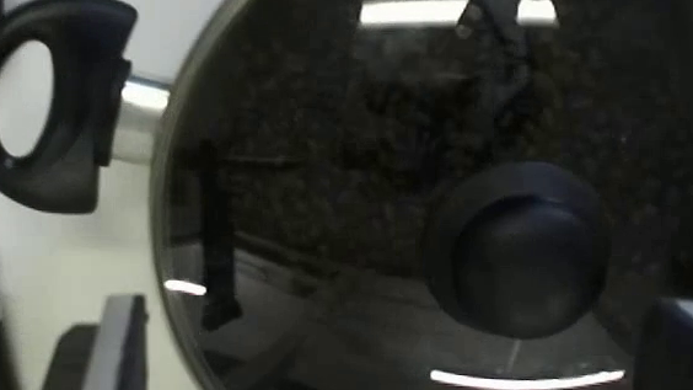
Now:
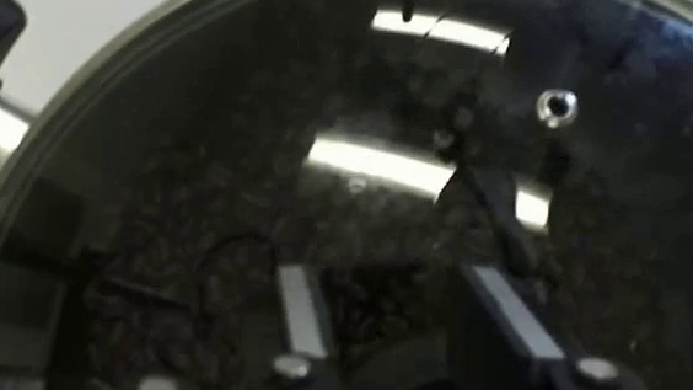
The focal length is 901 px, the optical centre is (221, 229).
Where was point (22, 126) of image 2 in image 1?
[163, 93]
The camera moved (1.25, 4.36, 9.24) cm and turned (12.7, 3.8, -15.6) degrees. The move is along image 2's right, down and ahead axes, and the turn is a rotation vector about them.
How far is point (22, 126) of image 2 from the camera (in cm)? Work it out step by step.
Same point in image 1: (163, 93)
Lens distortion: small
With the camera's turn undone = (163, 93) rotated by (-12.7, -3.8, 15.6) degrees = (116, 273)
Parallax in y = 273 - 126 = 147 px
Pixels from centre = 273 - 229 = 44 px
Depth = (focal length * move down - pixels from centre * move ahead) / parallax = (901 * 4.36 - 44 * 9.24) / 147 = (3928.36 - 406.56) / 147 = 3521.8 / 147 = 24.0 cm
